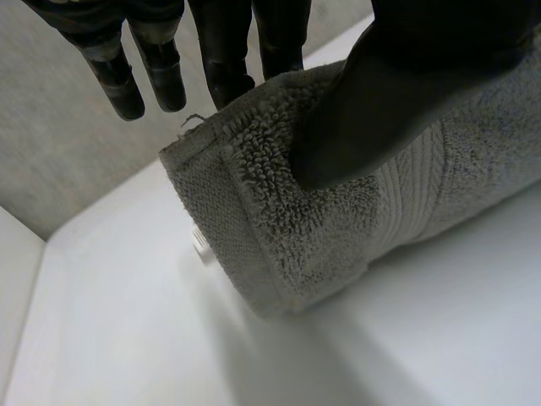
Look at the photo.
the point at (178, 127) depth (from camera) - 71.3 cm
the point at (45, 106) vs the point at (341, 28) farther - the point at (341, 28)
nearer the camera, the point at (19, 30) or the point at (40, 211) - the point at (19, 30)
the point at (40, 211) ↔ the point at (33, 62) distance - 27.9 cm
sensor-to-point at (19, 146) distance - 60.3 cm
the point at (33, 62) depth (from camera) - 56.5 cm
spatial distance the point at (341, 28) to the point at (178, 127) - 45.2 cm
